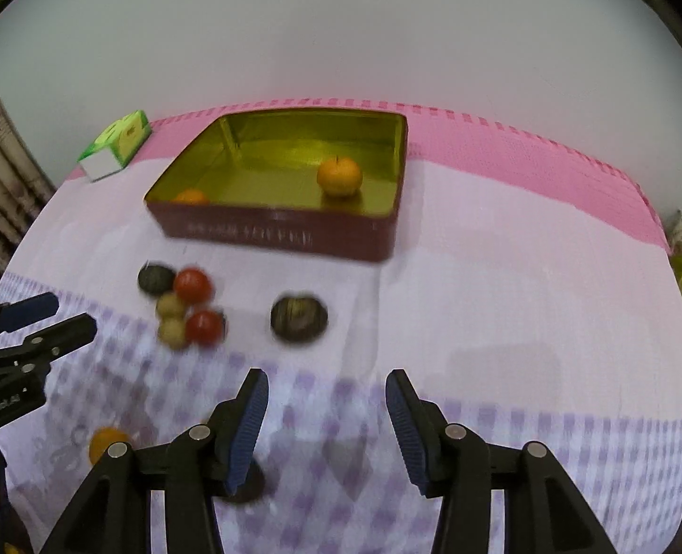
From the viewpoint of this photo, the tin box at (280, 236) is 9 inches away.
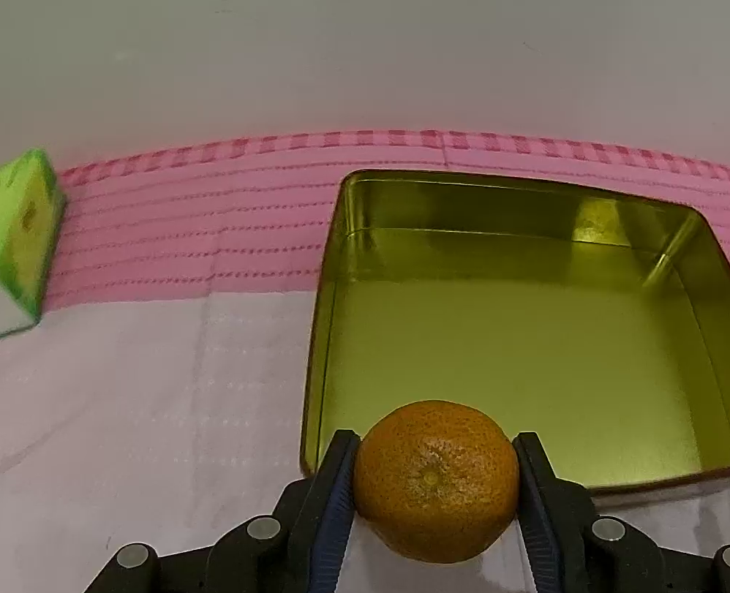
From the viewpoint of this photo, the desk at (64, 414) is 8 inches away.
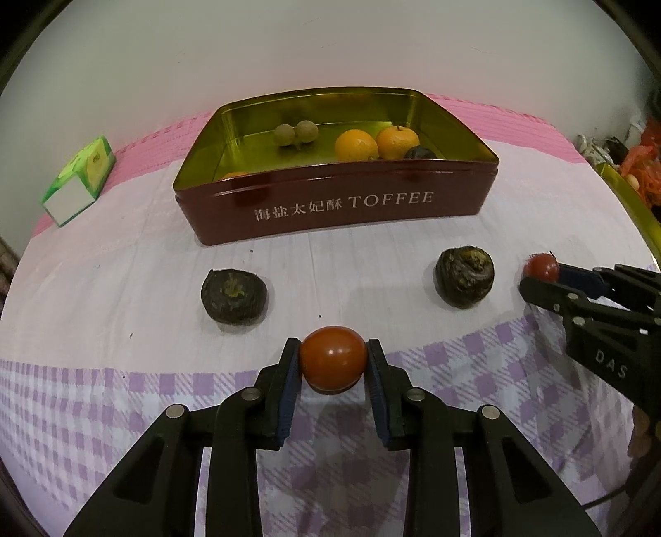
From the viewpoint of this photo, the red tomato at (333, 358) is 4 inches away.
